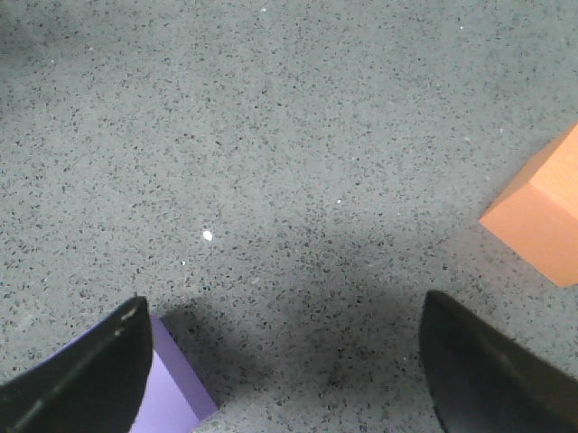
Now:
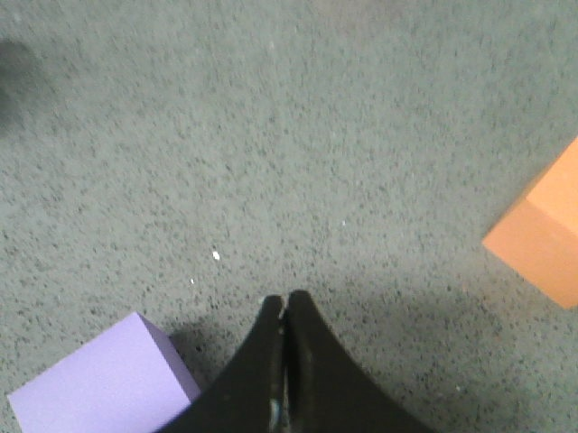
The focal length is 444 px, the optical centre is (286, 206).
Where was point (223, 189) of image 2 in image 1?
[214, 167]
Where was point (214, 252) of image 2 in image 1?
[205, 232]
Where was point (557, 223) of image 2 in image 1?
[559, 205]
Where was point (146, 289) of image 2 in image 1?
[136, 271]
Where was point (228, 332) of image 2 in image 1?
[221, 313]
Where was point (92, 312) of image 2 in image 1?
[81, 295]
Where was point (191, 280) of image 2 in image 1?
[183, 262]
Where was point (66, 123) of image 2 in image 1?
[46, 95]
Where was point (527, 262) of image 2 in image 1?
[525, 242]
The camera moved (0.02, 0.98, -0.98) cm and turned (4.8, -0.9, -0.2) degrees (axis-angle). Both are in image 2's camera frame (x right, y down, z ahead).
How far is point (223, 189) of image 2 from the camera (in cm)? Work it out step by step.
Same point in image 1: (214, 167)
Lens distortion: small
With the camera's turn undone = (214, 167) rotated by (-4.8, 0.9, 0.2) degrees = (221, 204)
Shift in y = 204 − 189 = 15 px
Pixels from centre = 204 − 206 = -2 px
Depth = (focal length × move down − pixels from centre × move ahead) / shift = (444 × 0.98 − (-2) × (-0.98)) / 15 = (435.12 − 1.96) / 15 = 433.16 / 15 = 28.9 cm
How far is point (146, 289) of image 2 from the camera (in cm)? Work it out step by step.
Same point in image 1: (136, 271)
Lens distortion: small
With the camera's turn undone = (136, 271) rotated by (-4.8, 0.9, 0.2) degrees = (141, 309)
Shift in y = 309 − 289 = 20 px
Pixels from centre = 309 − 206 = 103 px
Depth = (focal length × move down − pixels from centre × move ahead) / shift = (444 × 0.98 − 103 × (-0.98)) / 20 = (435.12 − (-100.94)) / 20 = 536.06 / 20 = 26.8 cm
